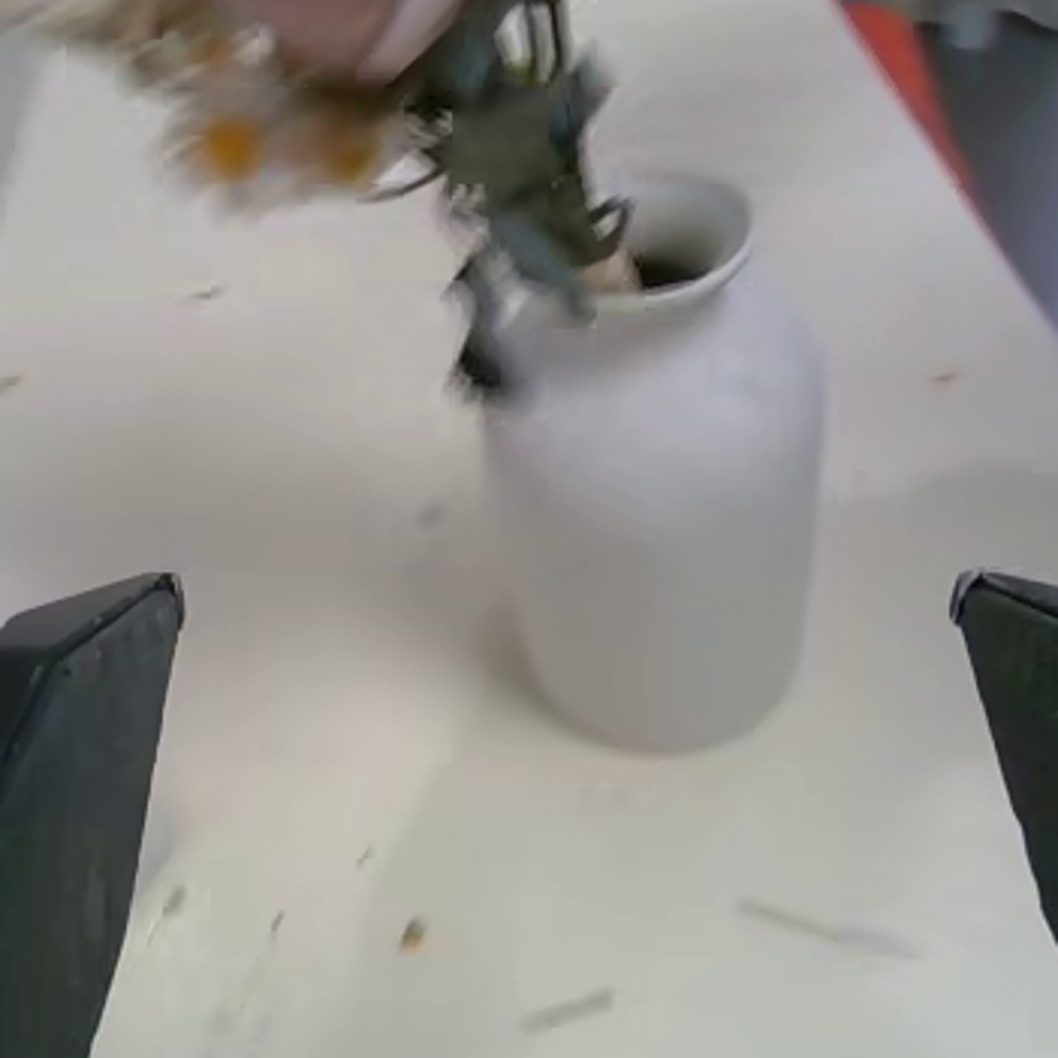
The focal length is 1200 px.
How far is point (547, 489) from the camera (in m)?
0.244
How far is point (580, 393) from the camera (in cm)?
23.4
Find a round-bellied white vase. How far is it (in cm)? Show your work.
Location: (655, 432)
Edges: (489, 464), (821, 464)
Span in pixels = 821 - 489 = 332 px
True span ≈ 7.1 cm
Distance from the camera = focal length · true span / span in pixels = 1200 · 7.1 / 332 = 25.7 cm
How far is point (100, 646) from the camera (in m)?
0.084
